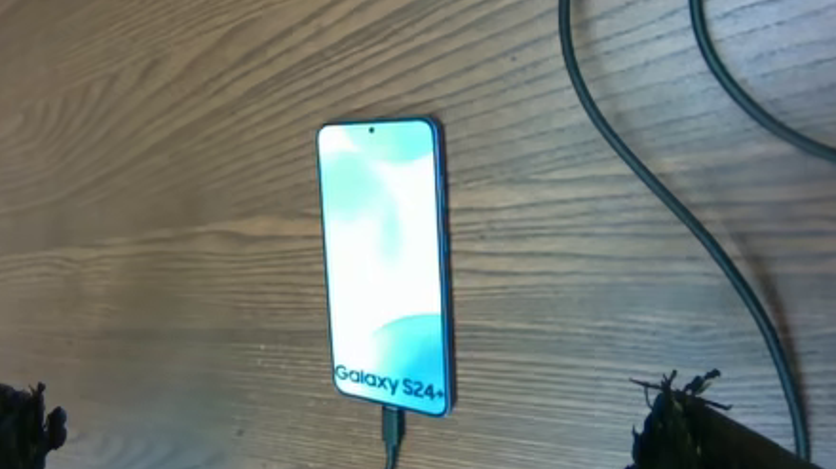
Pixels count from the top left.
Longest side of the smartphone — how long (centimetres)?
15.7
